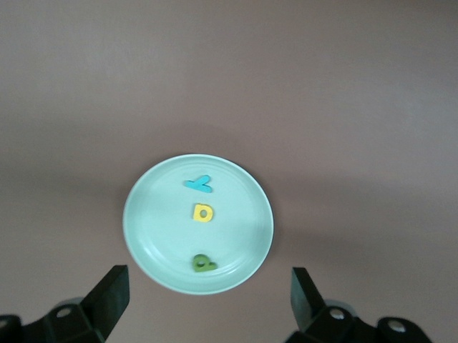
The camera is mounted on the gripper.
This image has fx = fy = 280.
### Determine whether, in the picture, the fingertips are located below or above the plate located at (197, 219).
below

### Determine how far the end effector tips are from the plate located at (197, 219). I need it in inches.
8.7

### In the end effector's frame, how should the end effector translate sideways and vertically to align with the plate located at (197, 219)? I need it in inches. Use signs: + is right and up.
(-1.3, -1.2)

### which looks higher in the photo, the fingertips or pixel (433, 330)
the fingertips

